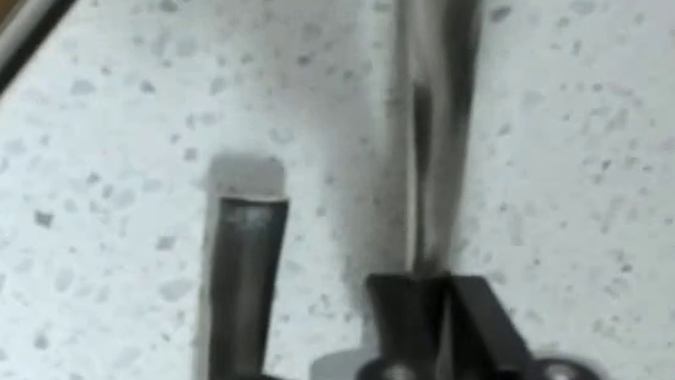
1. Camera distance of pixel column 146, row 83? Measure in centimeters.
15.6
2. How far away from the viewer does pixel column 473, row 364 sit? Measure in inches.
5.7
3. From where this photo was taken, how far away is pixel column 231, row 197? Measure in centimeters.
16.3
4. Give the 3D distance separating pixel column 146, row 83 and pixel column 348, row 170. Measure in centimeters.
4.1
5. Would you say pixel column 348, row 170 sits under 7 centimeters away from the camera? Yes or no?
no
